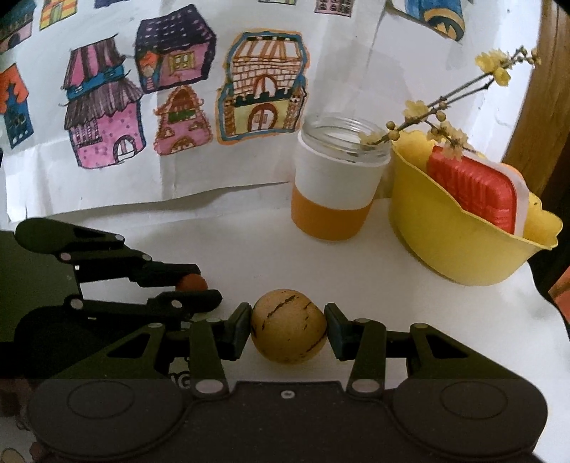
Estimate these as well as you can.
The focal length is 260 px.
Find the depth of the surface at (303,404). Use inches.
~2.0 in

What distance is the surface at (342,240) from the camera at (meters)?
~0.265 m

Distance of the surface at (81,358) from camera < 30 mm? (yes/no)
No

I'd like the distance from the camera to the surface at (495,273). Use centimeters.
~19.1 cm

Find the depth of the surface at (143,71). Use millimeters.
~144 mm

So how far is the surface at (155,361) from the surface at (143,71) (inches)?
~7.6 in

